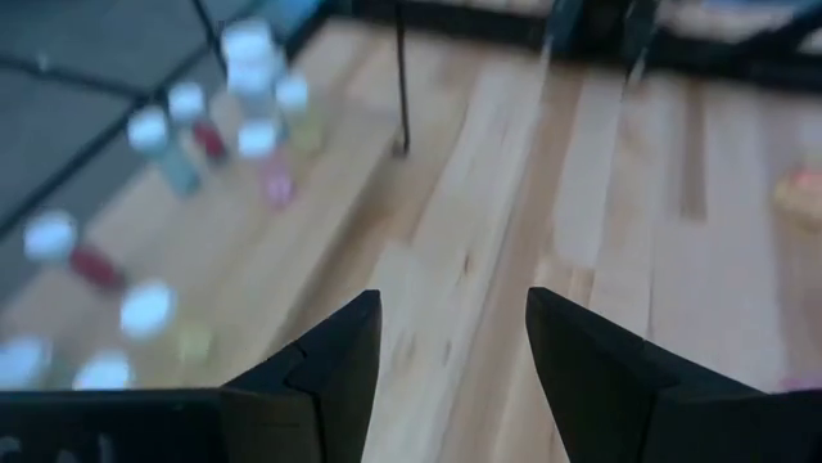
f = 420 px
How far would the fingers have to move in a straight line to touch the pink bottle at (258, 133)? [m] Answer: Around 0.245 m to the pink bottle at (258, 133).
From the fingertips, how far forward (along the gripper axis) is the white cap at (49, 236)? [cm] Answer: 14.1 cm forward.
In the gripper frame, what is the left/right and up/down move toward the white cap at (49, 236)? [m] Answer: The gripper should go 0.236 m to the left and 0.031 m down.
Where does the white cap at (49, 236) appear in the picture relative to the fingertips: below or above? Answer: In the picture, the white cap at (49, 236) is above the fingertips.
